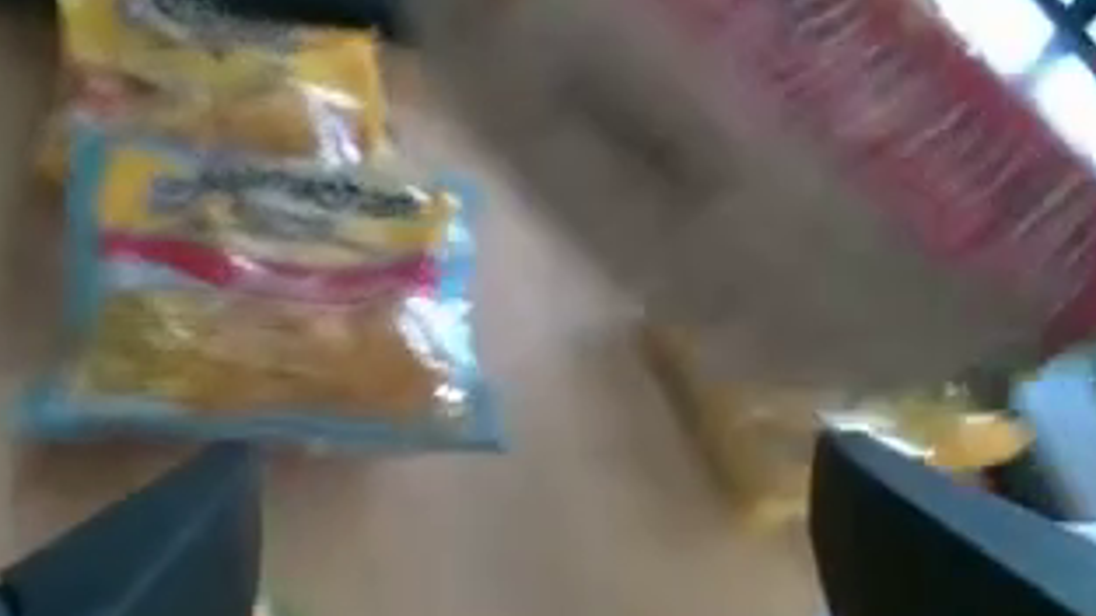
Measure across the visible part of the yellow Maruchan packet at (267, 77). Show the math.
Physical size ≈ 12.6 cm
Opposite edges: (64, 77), (379, 77)
Apparent size = 379 - 64 = 315 px
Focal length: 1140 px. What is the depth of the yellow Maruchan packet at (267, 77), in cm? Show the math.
Depth = focal length · physical size / apparent size = 1140 · 12.6 / 315 = 45.6 cm
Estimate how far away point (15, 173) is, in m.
0.426
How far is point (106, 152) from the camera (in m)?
0.390
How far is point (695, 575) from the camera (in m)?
0.381
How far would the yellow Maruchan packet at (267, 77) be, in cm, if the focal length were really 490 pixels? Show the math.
Depth = focal length · physical size / apparent size = 490 · 12.6 / 315 = 19.6 cm
